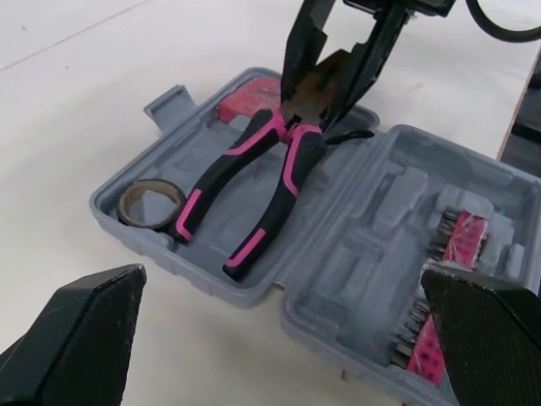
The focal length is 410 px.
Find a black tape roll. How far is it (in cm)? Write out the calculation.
Location: (135, 191)
Edges: (120, 197), (180, 210)
Apparent size = sqrt((180 - 120)**2 + (210 - 197)**2) = 61 px
True size ~ 3.8 cm
Depth = focal length * true size / apparent size = 410 * 3.8 / 61 = 25.5 cm
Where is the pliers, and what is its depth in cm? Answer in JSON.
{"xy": [295, 124], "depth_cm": 25.0}
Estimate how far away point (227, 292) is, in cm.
21.2
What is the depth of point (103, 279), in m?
0.08
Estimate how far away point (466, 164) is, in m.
0.29
